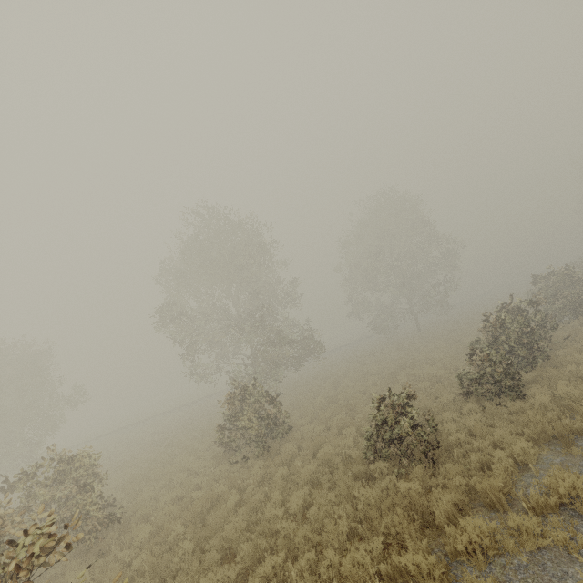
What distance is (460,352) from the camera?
66.7 feet

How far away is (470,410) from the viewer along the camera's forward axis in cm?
1066

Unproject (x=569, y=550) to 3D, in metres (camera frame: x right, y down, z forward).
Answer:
(4.45, 4.14, 4.66)

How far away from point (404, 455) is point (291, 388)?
20.6 meters

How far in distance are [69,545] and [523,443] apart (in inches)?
375

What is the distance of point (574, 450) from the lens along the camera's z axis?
6859 mm

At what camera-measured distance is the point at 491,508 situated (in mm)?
6094

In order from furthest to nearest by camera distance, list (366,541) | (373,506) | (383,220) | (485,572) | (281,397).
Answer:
1. (383,220)
2. (281,397)
3. (373,506)
4. (366,541)
5. (485,572)

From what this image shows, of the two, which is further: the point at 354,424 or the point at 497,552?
the point at 354,424

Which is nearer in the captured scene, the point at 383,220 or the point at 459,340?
the point at 459,340

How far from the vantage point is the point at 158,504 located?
1116 centimetres

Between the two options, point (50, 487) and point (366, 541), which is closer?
point (366, 541)

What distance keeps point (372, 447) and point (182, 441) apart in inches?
595

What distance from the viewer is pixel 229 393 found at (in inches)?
500

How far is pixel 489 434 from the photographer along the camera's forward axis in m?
8.62

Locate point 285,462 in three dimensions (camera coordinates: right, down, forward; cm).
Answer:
(-23, 667, 1138)

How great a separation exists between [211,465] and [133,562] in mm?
5685

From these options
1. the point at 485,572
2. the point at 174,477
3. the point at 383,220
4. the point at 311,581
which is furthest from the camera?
the point at 383,220

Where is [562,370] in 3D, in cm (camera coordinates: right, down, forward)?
(1050, 305, 1130)

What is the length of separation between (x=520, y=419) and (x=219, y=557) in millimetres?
8941

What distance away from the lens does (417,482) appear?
7.25 metres

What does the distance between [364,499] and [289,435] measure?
22.1ft
